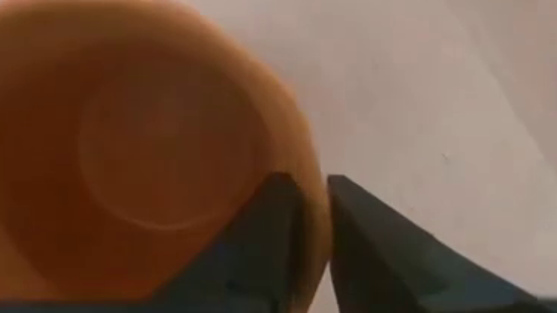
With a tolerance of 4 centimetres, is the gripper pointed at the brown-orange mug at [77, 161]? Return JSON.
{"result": false}
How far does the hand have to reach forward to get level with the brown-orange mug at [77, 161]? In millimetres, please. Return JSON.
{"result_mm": 45}
